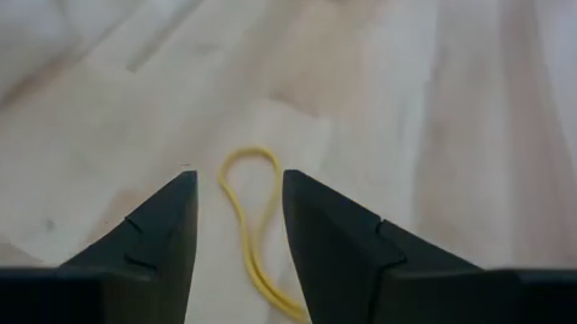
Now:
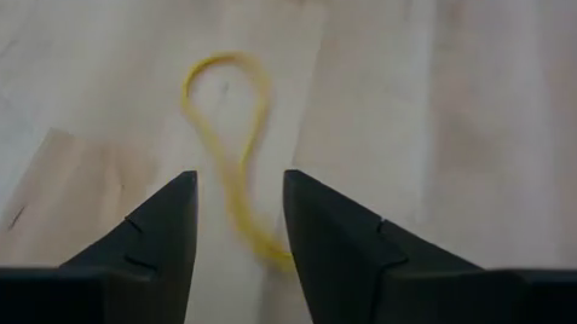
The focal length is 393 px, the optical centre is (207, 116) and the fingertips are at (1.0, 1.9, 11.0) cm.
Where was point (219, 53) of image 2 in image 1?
[250, 146]
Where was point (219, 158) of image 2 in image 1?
[242, 223]
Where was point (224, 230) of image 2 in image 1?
[240, 279]
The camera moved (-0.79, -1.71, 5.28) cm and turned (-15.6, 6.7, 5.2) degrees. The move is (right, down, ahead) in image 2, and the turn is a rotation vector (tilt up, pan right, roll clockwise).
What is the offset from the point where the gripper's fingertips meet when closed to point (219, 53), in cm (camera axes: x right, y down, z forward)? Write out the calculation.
In image 1: (250, 146)
Lens distortion: small
Without the rotation = (250, 146) rotated by (15.6, -6.7, -5.2) degrees = (202, 36)
Shift in x = 202 - 219 = -17 px
Pixels from centre = 202 - 207 = -5 px
Depth = (focal length · move right - pixels from centre · move ahead) / shift = (393 · (-0.79) - (-5) · 5.28) / (-17) = (-310.47 - (-26.4)) / (-17) = -284.07 / (-17) = 16.7 cm
Right of the camera = (x - centre x) · depth / focal length = (219 - 207) · 16.7 / 393 = 0.5 cm
Down from the camera = (y - centre y) · depth / focal length = (53 - 116) · 16.7 / 393 = -2.7 cm
Offset = (right, down, depth) - fingertips = (0.5, -2.7, 16.7) - (1.0, 1.9, 11.0) = (-0.5, -4.6, 5.7) cm
Between the fingers? no
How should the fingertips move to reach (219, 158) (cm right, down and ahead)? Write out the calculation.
In image 1: (242, 223)
Lens distortion: small
Without the rotation = (242, 223) rotated by (15.6, -6.7, -5.2) degrees = (200, 112)
Shift in y = 112 - 158 = -46 px
Pixels from centre = 112 - 116 = -4 px
Depth = (focal length · move down - pixels from centre · move ahead) / shift = (393 · (-1.71) - (-4) · 5.28) / (-46) = (-672.03 - (-21.12)) / (-46) = -650.91 / (-46) = 14.2 cm
Right of the camera = (x - centre x) · depth / focal length = (219 - 207) · 14.2 / 393 = 0.4 cm
Down from the camera = (y - centre y) · depth / focal length = (158 - 116) · 14.2 / 393 = 1.5 cm
Offset = (right, down, depth) - fingertips = (0.4, 1.5, 14.2) - (1.0, 1.9, 11.0) = (-0.6, -0.4, 3.2) cm
Between the fingers? no
